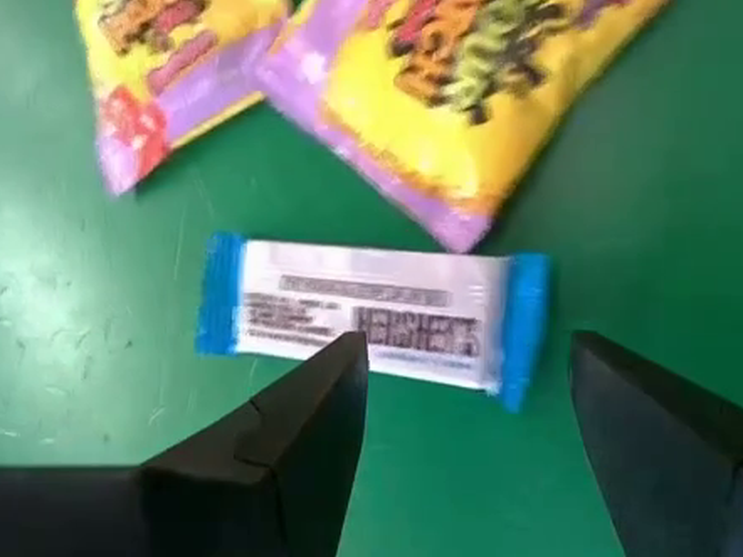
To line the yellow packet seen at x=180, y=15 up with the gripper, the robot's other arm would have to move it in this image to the right.
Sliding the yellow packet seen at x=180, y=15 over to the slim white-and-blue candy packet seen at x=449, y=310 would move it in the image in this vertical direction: down.
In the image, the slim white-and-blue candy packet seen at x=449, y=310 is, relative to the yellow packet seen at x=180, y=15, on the right.
